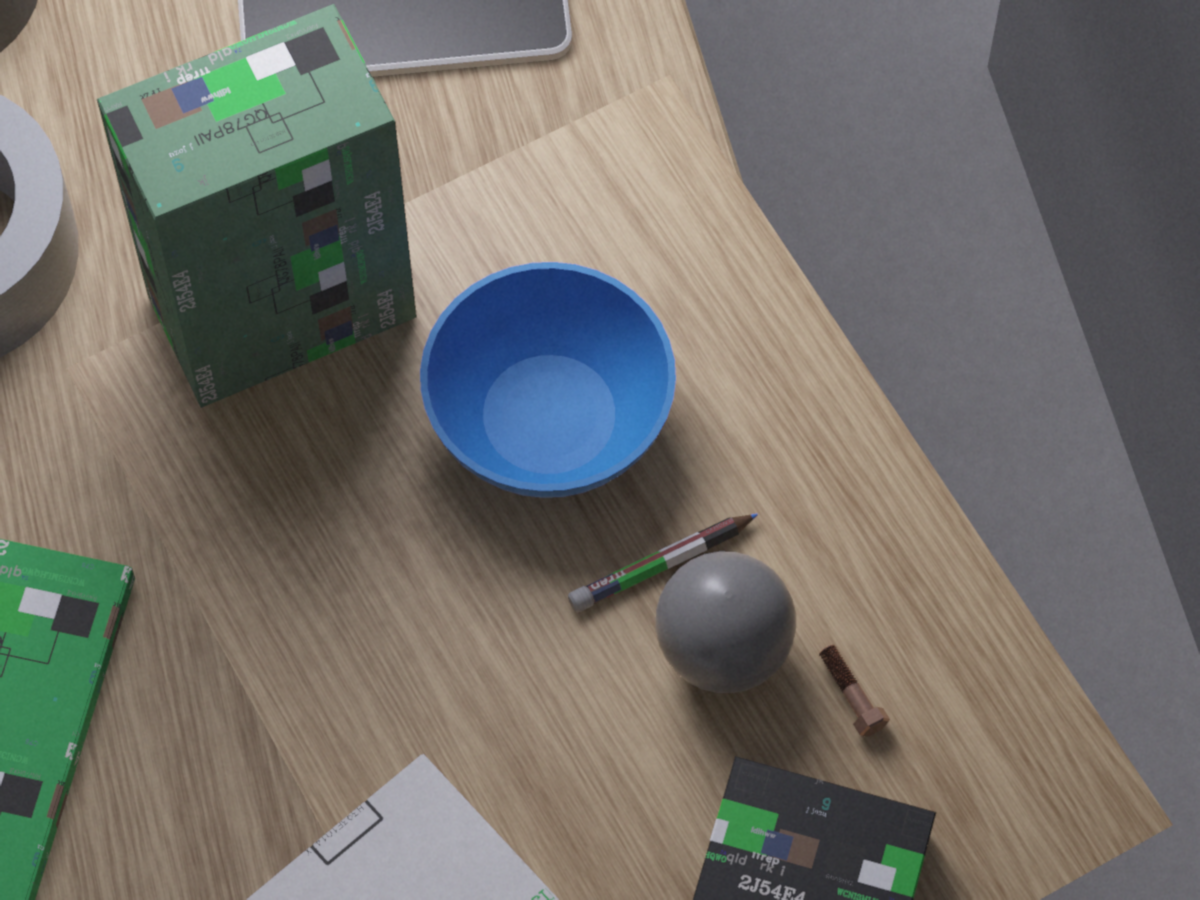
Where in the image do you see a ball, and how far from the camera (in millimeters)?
(725,622), 1331 millimeters

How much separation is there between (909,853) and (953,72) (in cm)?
120.6

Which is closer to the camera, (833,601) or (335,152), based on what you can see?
(335,152)

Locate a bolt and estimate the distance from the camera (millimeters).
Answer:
[854, 694], 1366 millimeters

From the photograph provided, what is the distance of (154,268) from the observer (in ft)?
4.492

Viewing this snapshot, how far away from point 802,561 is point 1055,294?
39.28 inches

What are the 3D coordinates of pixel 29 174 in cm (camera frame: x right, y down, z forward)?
(-24.0, -11.6, 142.7)

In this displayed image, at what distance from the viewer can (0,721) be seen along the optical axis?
4.459ft

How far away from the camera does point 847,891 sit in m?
1.312

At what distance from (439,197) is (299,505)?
15.8 centimetres

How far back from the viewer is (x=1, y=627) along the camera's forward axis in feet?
4.517

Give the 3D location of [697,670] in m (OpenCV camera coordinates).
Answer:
(0.039, 0.087, 1.342)

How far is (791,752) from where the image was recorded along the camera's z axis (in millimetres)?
1366

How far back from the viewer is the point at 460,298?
4.619 ft

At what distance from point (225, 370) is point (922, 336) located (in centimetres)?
100.8

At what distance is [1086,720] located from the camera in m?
1.372

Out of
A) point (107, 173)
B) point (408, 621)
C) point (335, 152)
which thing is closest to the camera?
point (335, 152)

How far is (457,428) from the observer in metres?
1.410

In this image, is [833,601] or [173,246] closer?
[173,246]
